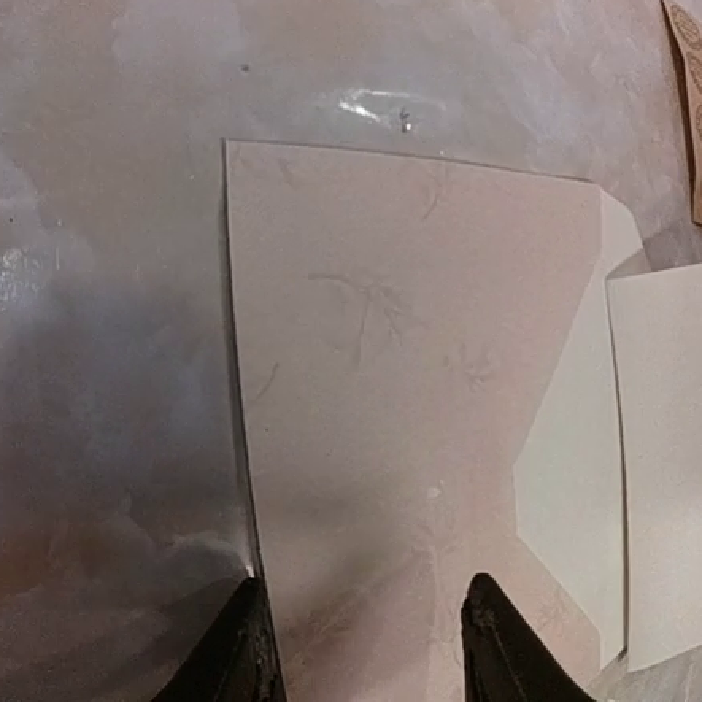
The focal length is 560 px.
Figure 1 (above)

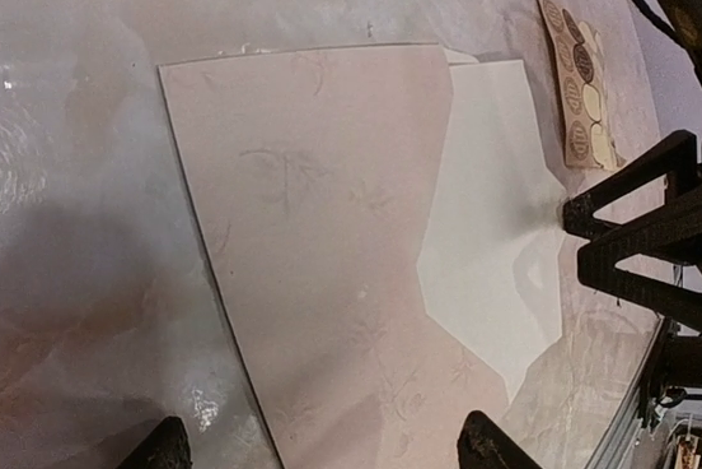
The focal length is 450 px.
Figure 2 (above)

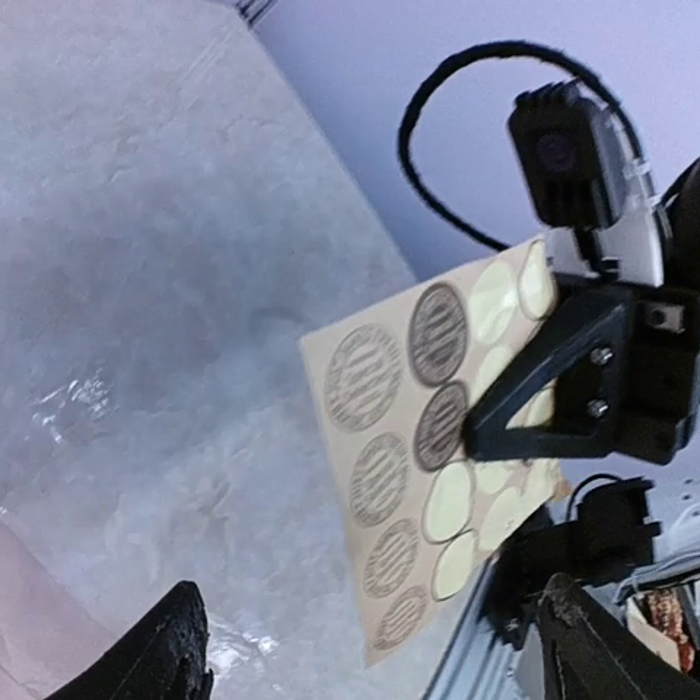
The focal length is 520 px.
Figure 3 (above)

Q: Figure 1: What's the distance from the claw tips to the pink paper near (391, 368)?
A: The pink paper near (391, 368) is 0.046 metres away.
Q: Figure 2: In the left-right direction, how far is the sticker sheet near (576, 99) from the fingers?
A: Best guess: 0.164 metres to the right.
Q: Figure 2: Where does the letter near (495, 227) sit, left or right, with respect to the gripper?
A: Right, I think.
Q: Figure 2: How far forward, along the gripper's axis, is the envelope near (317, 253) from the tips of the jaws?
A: That'd be 0.044 metres.
